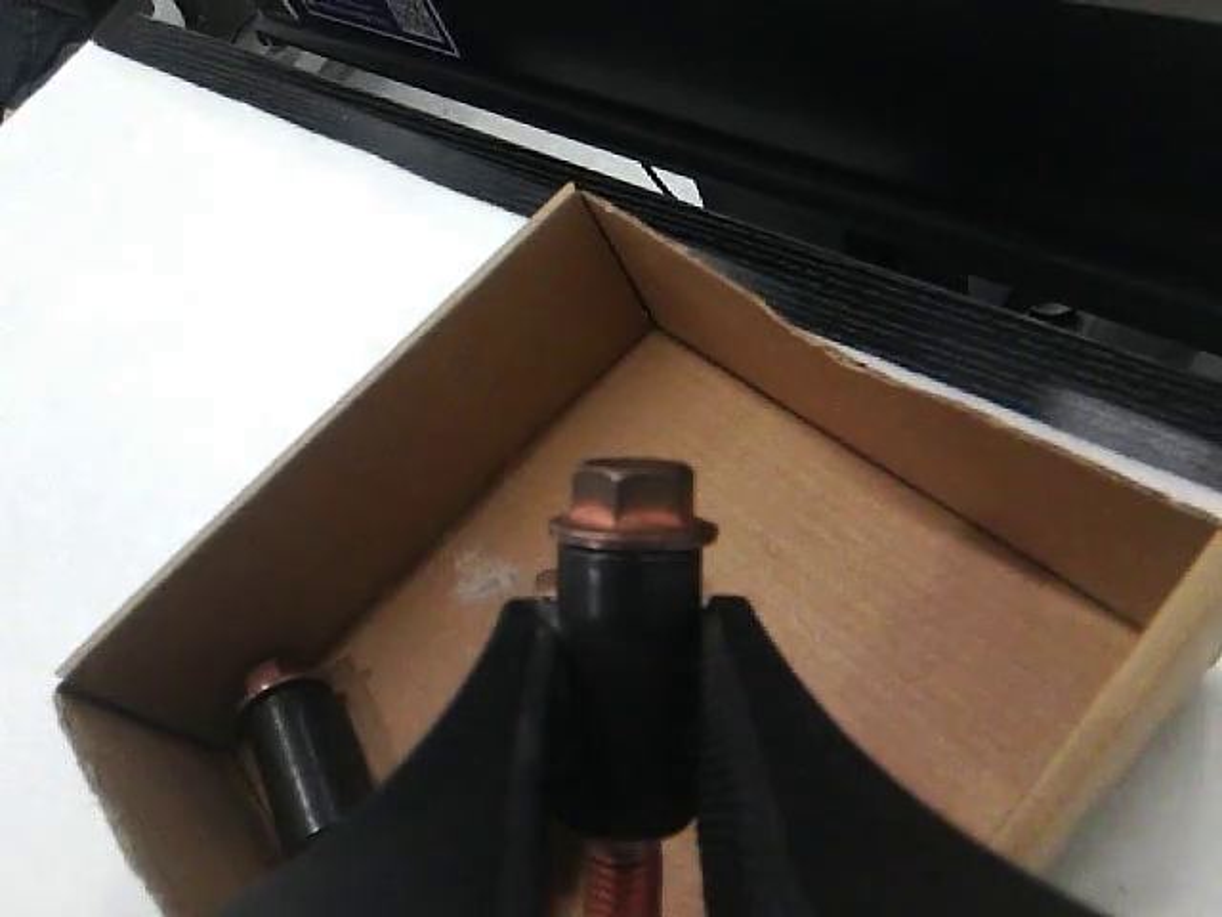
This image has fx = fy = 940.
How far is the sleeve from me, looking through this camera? 10.8 centimetres
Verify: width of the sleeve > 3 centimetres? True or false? false
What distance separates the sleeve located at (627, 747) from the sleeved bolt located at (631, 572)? 2.0 centimetres
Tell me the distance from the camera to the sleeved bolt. 10.8 centimetres
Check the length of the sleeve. 4.4 centimetres
